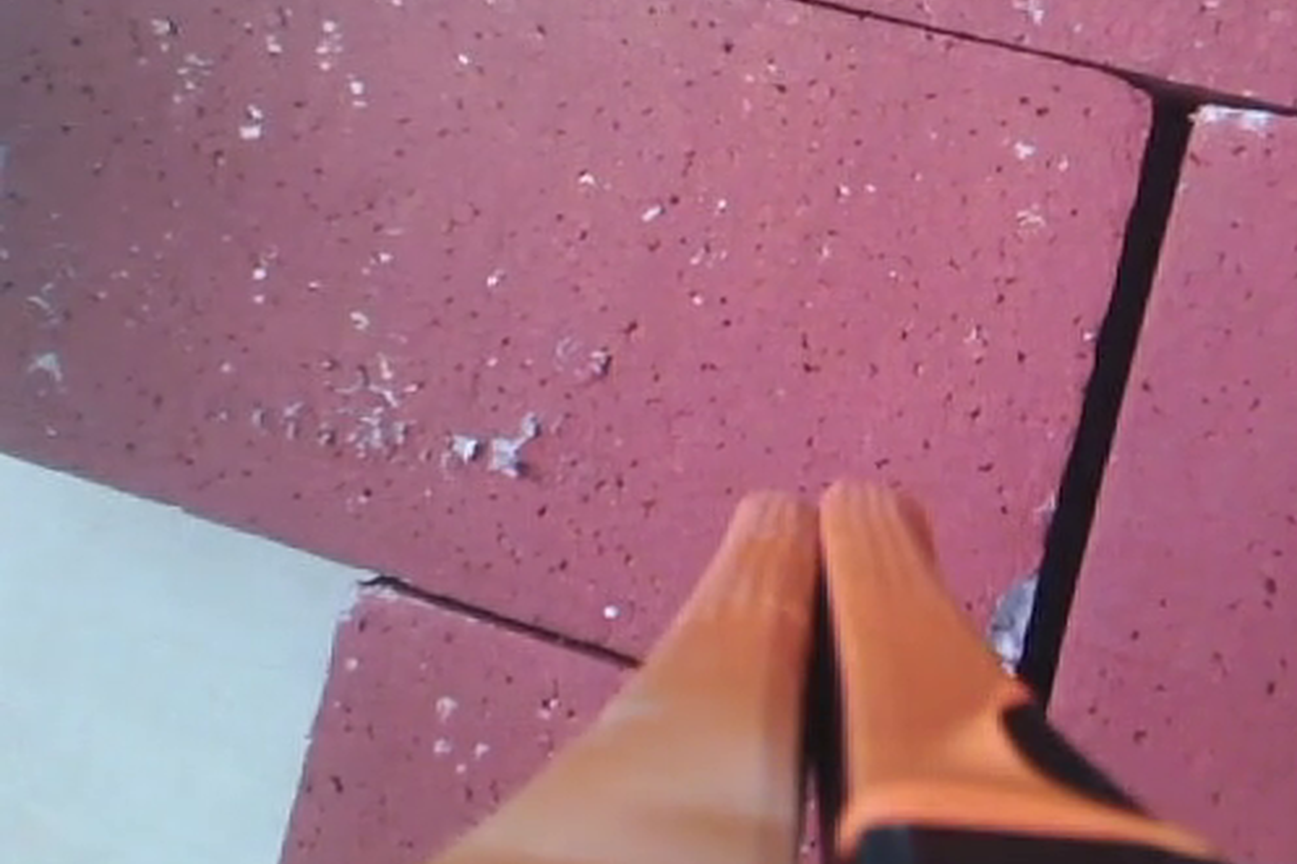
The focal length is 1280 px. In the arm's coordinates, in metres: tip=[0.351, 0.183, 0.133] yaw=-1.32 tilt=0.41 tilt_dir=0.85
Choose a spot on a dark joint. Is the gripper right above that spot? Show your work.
Dark joint: at (1107, 364)
Spot straight below the gripper: (955, 420)
Offset right in the image ≈ 0.026 m
Offset up in the image ≈ 0.011 m
Image right, in the arm's axes = (cos(yaw), sin(yaw)) = (cos(-1.32), sin(-1.32)) = (0.248, -0.969)
Image up, in the arm's axes = (-sin(yaw), cos(yaw)) = (0.969, 0.248)
Move = offset right · image right + offset up · image up = 0.026 · (0.248, -0.969) + 0.011 · (0.969, 0.248) = (0.017, -0.022) m
Target = tip + move = (0.351, 0.183) + (0.017, -0.022) = (0.368, 0.161) m
Length of the move = √(0.017² + (-0.022)²) = 0.028 m
Lined up (within 0.02 m)? 0.028 ≥ 0.02, so no
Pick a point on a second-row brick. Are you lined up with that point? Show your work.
Second-row brick: at (601, 220)
Spot straight below the gripper: (955, 420)
Offset right in the image ≈ -0.065 m
Offset up in the image ≈ 0.033 m
Image right, in the arm's axes = (cos(yaw), sin(yaw)) = (cos(-1.32), sin(-1.32)) = (0.248, -0.969)
Image up, in the arm's axes = (-sin(yaw), cos(yaw)) = (0.969, 0.248)
Move = offset right · image right + offset up · image up = -0.065 · (0.248, -0.969) + 0.033 · (0.969, 0.248) = (0.016, 0.071) m
Target = tip + move = (0.351, 0.183) + (0.016, 0.071) = (0.367, 0.254) m
Length of the move = √(0.016² + 0.071²) = 0.073 m
Lined up (within 0.02 m)? 0.073 ≥ 0.02, so no
